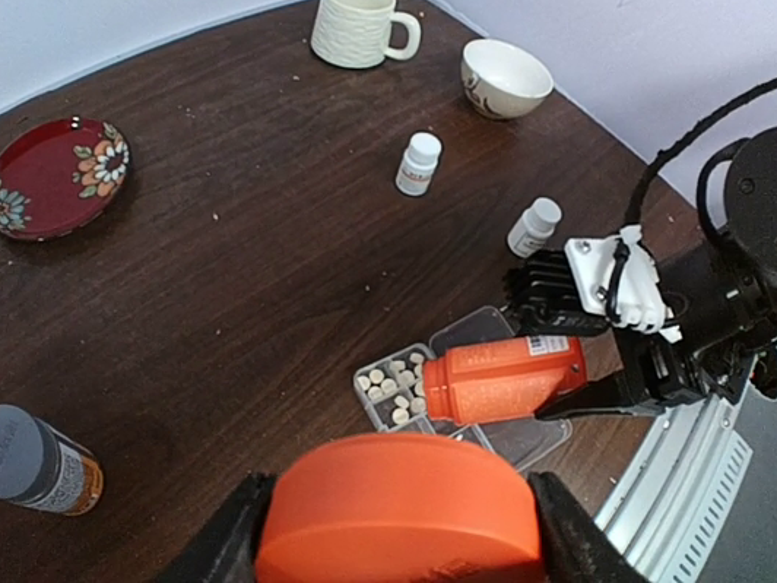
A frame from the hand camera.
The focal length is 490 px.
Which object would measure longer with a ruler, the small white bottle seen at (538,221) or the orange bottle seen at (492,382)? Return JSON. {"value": "orange bottle"}
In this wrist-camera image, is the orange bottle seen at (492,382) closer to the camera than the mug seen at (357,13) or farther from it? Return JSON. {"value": "closer"}
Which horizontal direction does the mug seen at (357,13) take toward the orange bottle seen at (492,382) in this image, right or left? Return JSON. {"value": "right"}
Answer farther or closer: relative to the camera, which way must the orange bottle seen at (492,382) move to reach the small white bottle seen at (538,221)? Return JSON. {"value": "farther"}
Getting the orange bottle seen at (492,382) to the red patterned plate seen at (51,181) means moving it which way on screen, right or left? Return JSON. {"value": "left"}
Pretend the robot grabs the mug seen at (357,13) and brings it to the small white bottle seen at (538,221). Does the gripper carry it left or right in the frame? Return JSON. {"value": "right"}
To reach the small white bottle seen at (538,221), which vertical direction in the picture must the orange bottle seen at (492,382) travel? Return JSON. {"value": "up"}
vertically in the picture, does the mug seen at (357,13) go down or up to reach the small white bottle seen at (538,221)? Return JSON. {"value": "down"}
